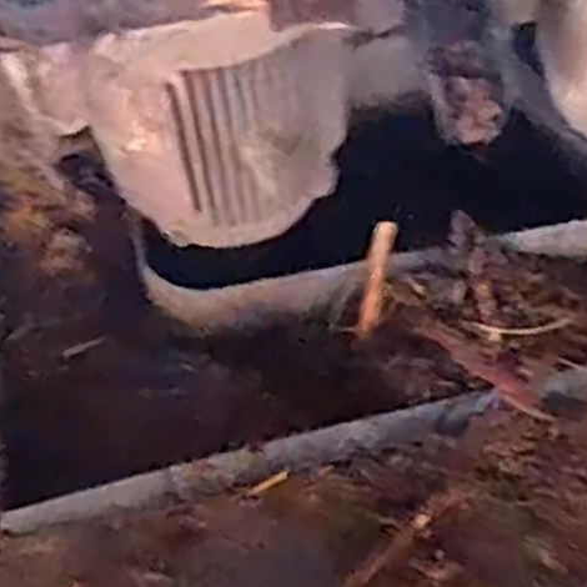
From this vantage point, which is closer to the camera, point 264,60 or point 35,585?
point 264,60

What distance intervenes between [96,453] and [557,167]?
845 millimetres

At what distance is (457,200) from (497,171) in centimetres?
7.6

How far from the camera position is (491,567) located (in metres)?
1.40

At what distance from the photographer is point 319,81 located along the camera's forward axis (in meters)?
1.20

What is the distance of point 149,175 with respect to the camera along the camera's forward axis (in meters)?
1.28

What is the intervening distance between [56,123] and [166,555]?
62.8cm

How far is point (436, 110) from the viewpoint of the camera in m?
1.34

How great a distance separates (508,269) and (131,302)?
59.6 centimetres

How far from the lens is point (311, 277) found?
148.5 centimetres

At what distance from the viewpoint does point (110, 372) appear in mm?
1538

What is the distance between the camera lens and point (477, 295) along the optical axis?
1458mm

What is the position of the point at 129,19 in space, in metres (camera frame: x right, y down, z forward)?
(-0.138, -0.234, 0.829)

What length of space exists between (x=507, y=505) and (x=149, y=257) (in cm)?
65.5

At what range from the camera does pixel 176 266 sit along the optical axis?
148.8 cm

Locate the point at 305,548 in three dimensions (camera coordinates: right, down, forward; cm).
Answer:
(1.9, 37.0, 140.2)

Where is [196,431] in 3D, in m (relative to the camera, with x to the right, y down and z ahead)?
(-0.150, 0.218, 1.541)

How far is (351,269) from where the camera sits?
1469mm

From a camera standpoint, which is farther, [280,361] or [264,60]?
[280,361]

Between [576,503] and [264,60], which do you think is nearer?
[264,60]

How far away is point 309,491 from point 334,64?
61.5 centimetres
